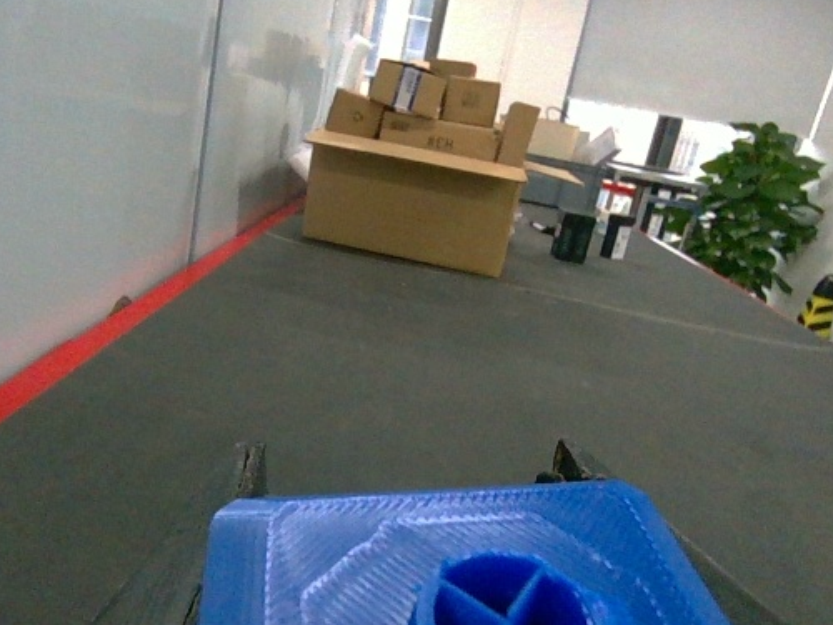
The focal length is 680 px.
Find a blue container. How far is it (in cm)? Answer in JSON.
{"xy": [563, 582], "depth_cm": 6.3}
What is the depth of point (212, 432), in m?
0.661
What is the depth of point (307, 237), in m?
1.578
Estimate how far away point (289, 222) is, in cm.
173.1
